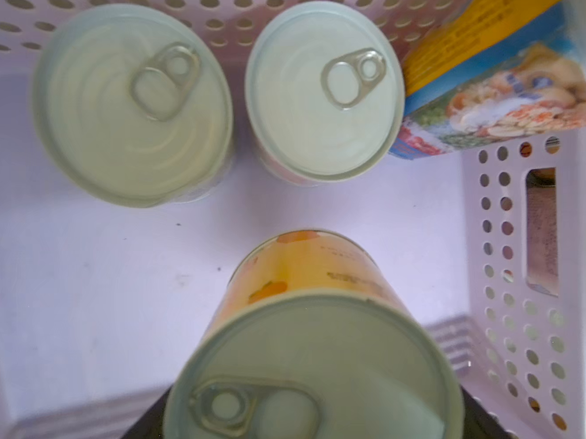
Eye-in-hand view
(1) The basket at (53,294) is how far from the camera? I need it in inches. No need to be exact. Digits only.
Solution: 7
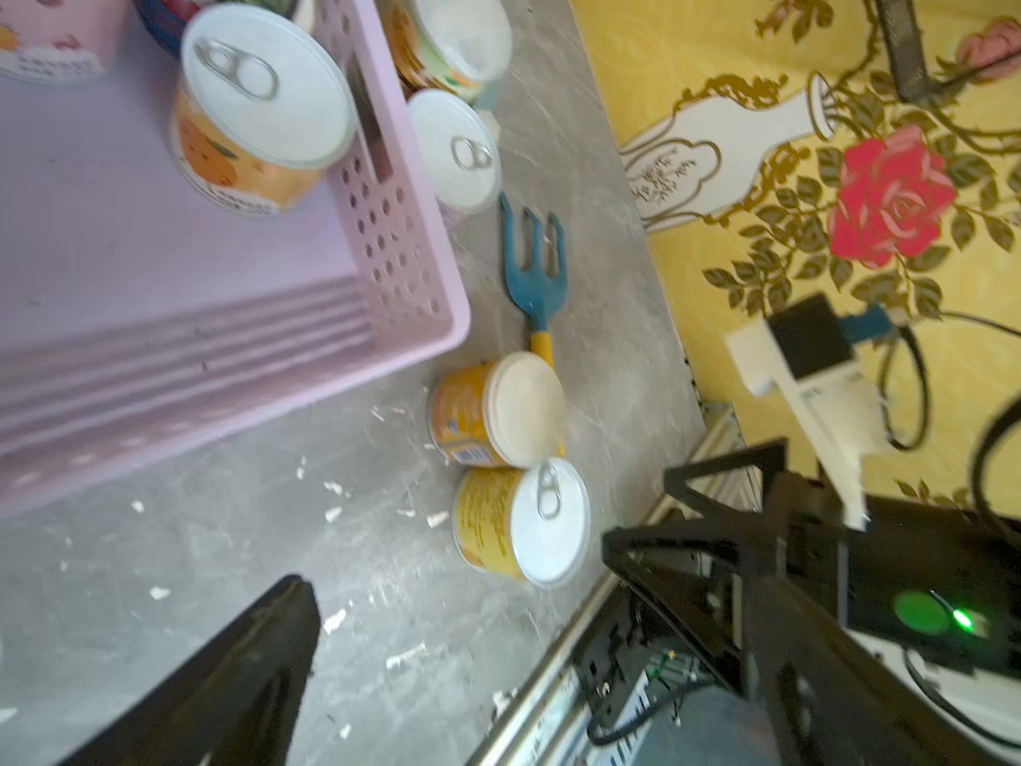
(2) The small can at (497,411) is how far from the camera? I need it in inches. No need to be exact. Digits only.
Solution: 11
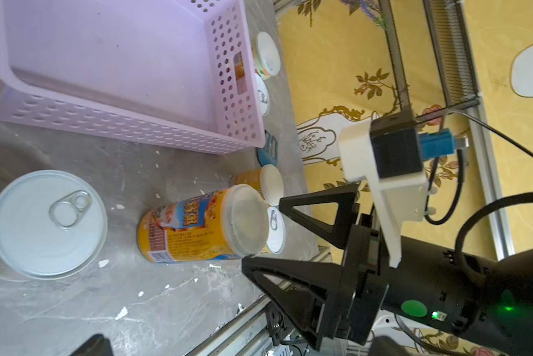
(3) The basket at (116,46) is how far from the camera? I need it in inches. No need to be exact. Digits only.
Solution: 13
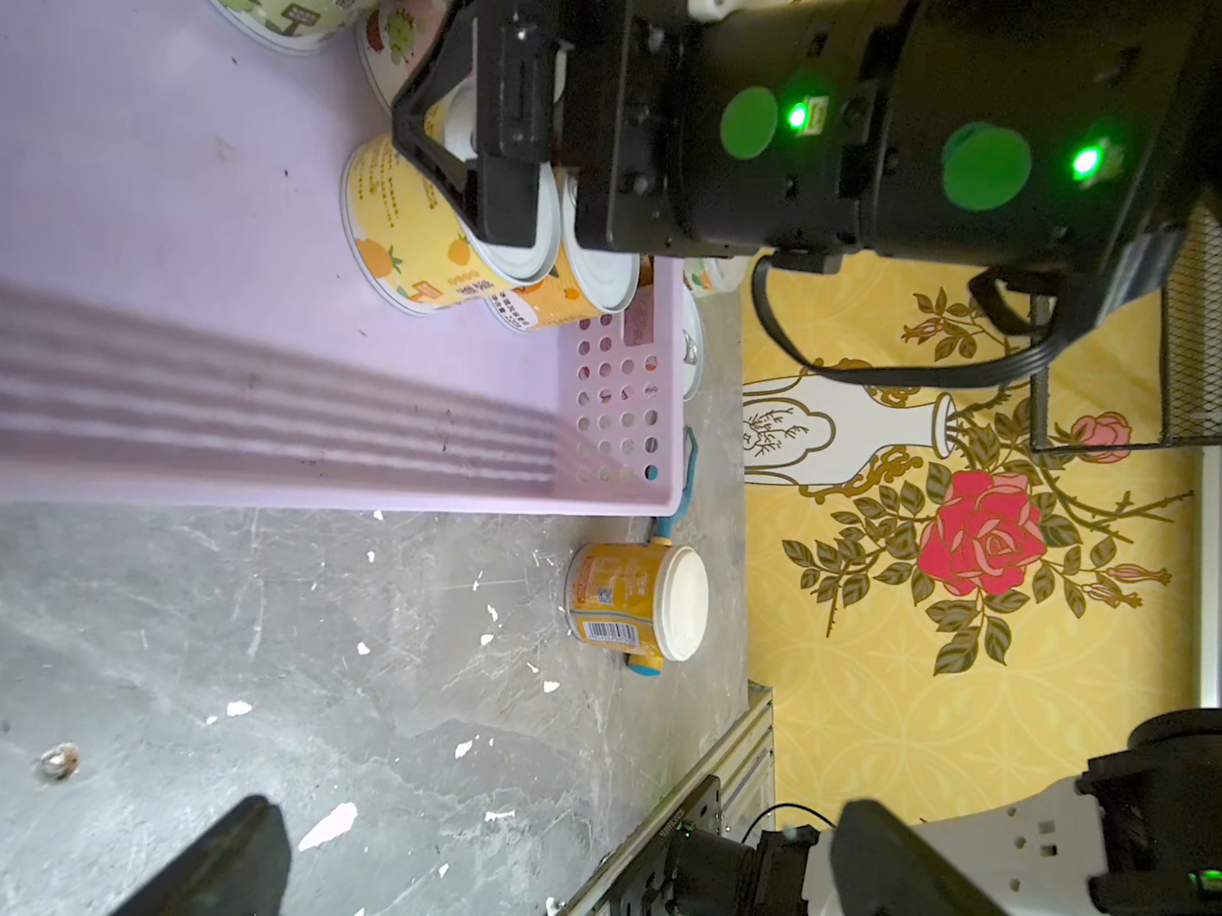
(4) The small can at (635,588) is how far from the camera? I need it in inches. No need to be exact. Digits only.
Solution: 14
